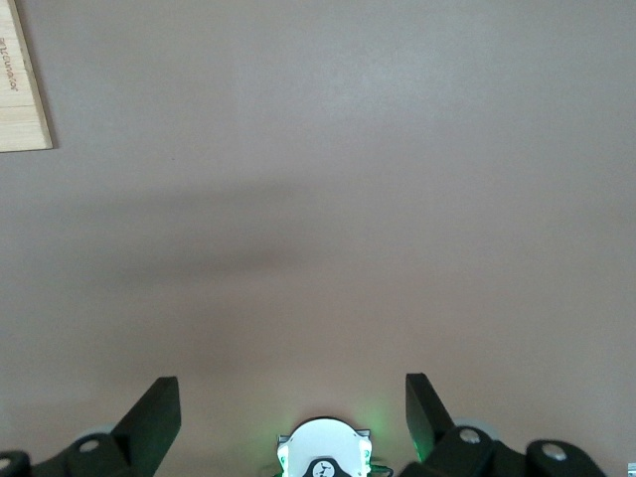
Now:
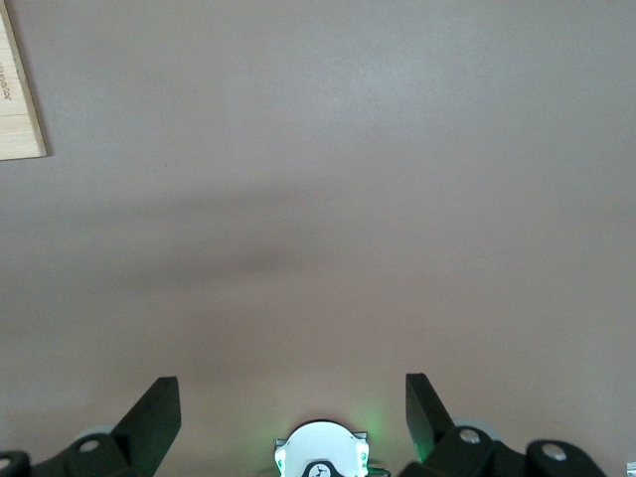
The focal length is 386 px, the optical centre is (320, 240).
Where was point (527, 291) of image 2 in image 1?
[532, 291]
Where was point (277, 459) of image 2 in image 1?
[280, 456]
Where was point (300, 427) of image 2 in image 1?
[303, 424]
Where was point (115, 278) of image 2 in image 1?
[120, 273]
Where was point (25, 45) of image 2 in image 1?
[32, 35]
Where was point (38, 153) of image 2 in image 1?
[44, 145]
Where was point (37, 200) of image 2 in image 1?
[42, 192]
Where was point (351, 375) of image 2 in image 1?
[355, 372]
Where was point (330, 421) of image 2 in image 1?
[333, 419]
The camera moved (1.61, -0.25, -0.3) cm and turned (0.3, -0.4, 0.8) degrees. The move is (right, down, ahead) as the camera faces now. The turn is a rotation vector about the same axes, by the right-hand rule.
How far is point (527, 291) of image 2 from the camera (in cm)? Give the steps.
In image 1: (532, 291)
Lens distortion: small
Corrected for the turn = (532, 291) rotated by (-0.3, 0.4, -0.8) degrees = (536, 290)
Disparity in x = 536 - 527 = 9 px, too small to triangulate
Depth ≈ 68.0 cm
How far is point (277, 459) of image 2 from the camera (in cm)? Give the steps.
In image 1: (280, 456)
Lens distortion: small
Corrected for the turn = (280, 456) rotated by (-0.3, 0.4, -0.8) degrees = (286, 459)
Disparity in x = 286 - 277 = 9 px, too small to triangulate
Depth ≈ 74.8 cm
